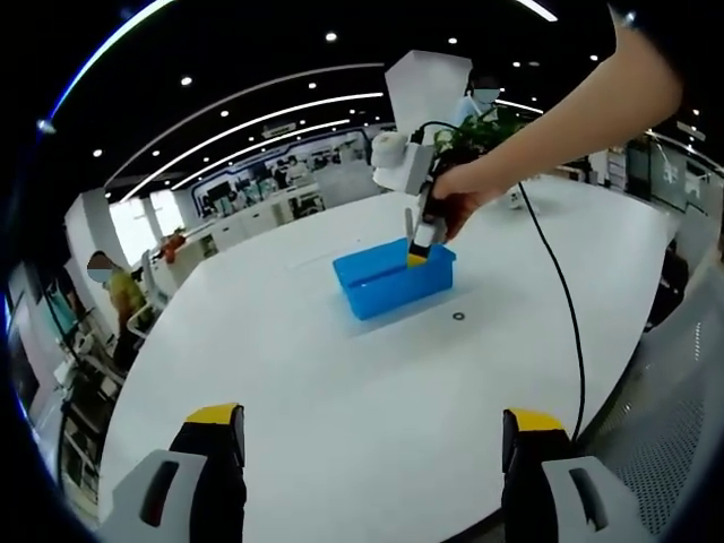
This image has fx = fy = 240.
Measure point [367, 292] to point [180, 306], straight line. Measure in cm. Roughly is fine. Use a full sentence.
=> The distance separating point [367, 292] and point [180, 306] is roughly 64 cm.
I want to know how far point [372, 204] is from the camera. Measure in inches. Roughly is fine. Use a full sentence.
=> Seen from the camera, point [372, 204] lies at a depth of 38 in.
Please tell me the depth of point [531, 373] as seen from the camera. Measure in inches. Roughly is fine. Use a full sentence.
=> The range from the camera to point [531, 373] is 8 in.
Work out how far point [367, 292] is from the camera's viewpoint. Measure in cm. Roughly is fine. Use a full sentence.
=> In this image, the depth of point [367, 292] is roughly 32 cm.
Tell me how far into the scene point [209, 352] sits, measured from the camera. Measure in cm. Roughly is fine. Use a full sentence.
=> Along the camera's viewing axis, point [209, 352] is 34 cm out.
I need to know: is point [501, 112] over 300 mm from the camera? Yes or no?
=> yes
